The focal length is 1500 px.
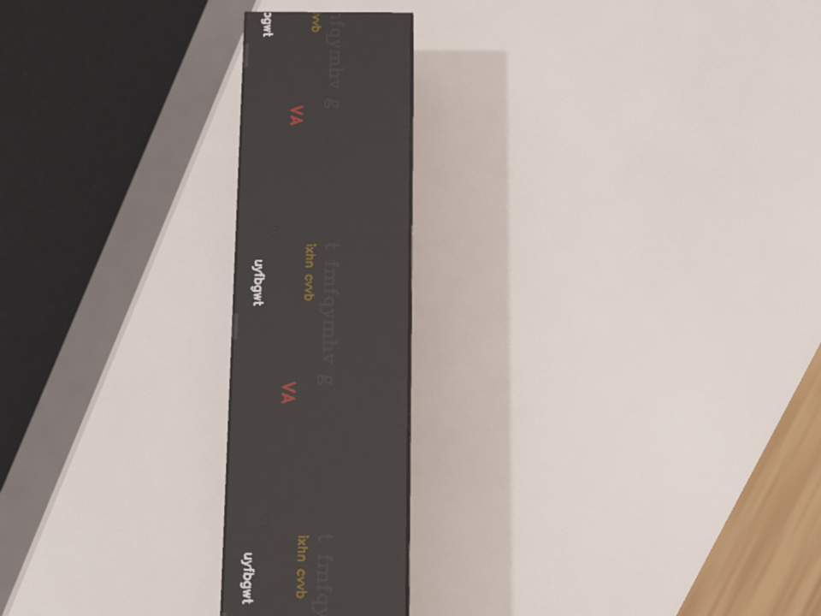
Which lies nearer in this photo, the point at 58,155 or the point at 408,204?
the point at 408,204

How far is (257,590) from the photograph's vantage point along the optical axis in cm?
33.5

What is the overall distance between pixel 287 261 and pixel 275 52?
0.05 m

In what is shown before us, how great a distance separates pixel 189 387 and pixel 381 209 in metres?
0.07

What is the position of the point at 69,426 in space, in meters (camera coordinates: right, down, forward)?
(-0.255, 0.089, 1.120)

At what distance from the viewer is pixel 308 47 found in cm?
37.0

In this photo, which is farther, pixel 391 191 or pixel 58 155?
pixel 58 155

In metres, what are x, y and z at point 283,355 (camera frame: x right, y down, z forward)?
(-0.030, 0.011, 0.349)

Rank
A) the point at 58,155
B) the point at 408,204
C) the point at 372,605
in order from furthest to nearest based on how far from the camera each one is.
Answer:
the point at 58,155, the point at 408,204, the point at 372,605

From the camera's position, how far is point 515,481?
0.38m

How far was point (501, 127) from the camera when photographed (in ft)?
1.33

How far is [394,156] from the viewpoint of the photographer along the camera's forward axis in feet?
1.19

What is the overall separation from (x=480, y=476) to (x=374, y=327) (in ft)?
0.18

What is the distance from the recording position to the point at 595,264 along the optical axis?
0.39m

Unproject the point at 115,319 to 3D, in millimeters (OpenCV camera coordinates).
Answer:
(-226, 9, 1141)

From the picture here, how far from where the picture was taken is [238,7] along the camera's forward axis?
3.968 feet

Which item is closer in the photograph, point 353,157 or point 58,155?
point 353,157

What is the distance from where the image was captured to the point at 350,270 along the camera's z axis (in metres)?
0.35

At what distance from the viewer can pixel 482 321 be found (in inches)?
15.36

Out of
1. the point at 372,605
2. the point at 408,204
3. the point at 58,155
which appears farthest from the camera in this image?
the point at 58,155

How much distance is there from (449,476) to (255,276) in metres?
0.07

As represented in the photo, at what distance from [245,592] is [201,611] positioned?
0.04 m
